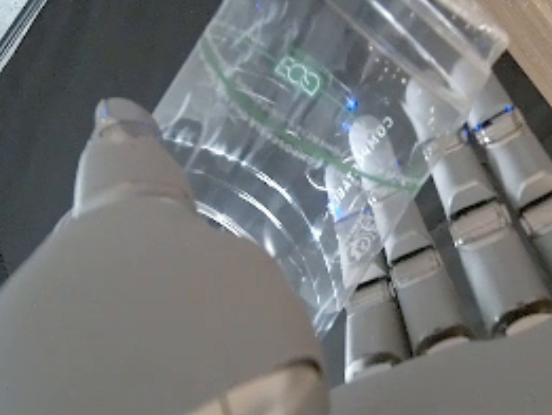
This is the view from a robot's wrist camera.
the spot at pixel [248, 164] vs the spot at pixel [5, 217], which is further away
spot at pixel [5, 217]

Quick one: depth of the spot at pixel [121, 308], in cm?
5.4

How far does the camera sit from the spot at pixel [30, 227], in cm?
92.1

How far is the spot at pixel [548, 51] from where the picture was taken, in cm?
36.0

Kindly provide the distance between the spot at pixel [121, 308] and the spot at pixel [548, 51]. Use cm.
41.1

Estimate depth: the spot at pixel [68, 367]. Use cm.
5.1

